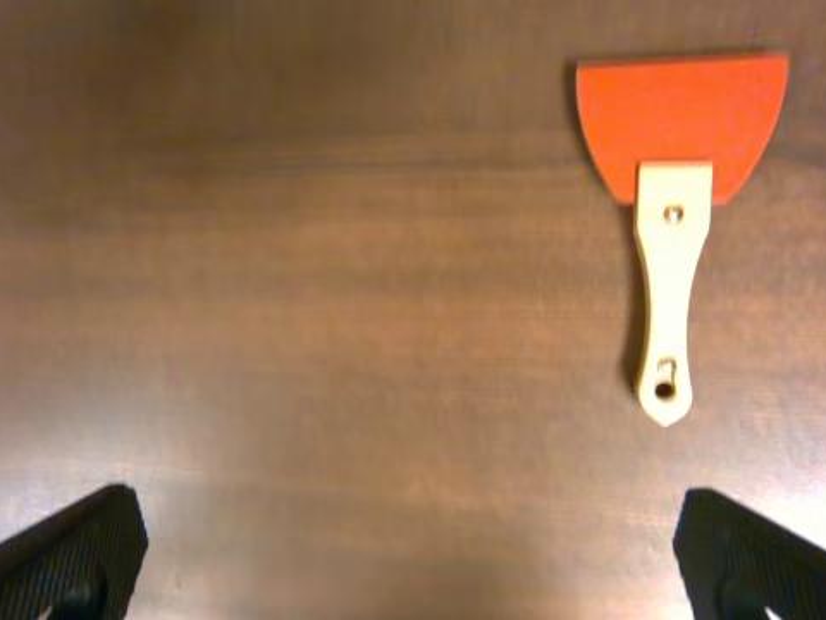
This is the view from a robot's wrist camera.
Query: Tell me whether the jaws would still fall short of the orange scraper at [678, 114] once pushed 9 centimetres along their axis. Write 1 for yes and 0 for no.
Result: 1
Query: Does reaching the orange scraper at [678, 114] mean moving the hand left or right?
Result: right
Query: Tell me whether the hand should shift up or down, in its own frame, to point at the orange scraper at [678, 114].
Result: up
